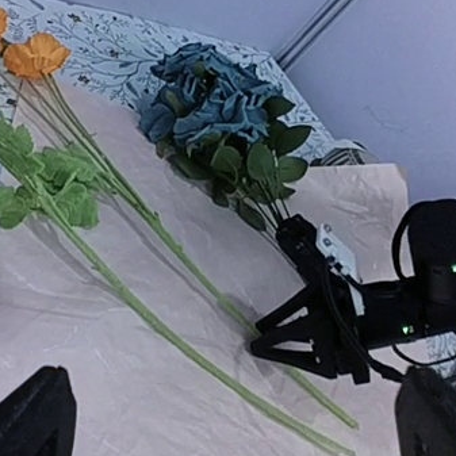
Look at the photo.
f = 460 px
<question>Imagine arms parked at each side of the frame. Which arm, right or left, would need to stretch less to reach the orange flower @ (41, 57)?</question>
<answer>left</answer>
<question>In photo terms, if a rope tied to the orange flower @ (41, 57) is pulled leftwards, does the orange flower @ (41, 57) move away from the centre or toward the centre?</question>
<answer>away from the centre</answer>
